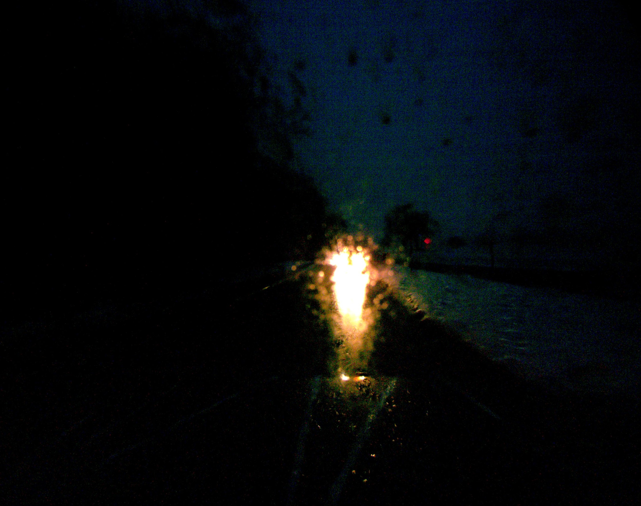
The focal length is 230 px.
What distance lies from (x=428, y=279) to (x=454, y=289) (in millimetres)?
2602

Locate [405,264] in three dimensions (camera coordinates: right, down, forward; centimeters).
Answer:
(919, 121, 2520)

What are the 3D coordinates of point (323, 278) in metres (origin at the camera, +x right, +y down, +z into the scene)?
(0.22, 1.65, 14.82)

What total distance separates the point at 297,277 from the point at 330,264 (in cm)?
1216

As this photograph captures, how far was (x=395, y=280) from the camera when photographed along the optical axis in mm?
11283

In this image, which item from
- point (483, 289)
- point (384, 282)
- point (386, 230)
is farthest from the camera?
point (386, 230)

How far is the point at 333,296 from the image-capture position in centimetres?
904

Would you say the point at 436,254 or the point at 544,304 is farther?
the point at 436,254

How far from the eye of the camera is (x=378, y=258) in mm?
36338

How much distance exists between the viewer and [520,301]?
5.97 metres

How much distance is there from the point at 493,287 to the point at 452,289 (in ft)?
5.17

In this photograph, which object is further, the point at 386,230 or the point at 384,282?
the point at 386,230

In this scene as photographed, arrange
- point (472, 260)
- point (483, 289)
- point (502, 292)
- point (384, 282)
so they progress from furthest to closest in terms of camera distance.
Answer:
point (472, 260), point (384, 282), point (483, 289), point (502, 292)

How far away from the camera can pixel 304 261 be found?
3780cm

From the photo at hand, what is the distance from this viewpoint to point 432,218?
137ft

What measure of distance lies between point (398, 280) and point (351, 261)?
924 centimetres

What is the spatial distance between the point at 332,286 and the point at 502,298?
21.9 feet

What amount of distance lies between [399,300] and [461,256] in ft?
74.4

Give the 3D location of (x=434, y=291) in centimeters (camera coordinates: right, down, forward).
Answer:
(388, 132, 797)

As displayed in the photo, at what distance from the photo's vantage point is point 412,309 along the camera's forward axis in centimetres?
631

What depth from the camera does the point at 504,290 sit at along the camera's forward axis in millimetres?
7749

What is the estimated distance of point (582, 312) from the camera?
486 centimetres

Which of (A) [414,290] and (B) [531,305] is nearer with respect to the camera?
(B) [531,305]
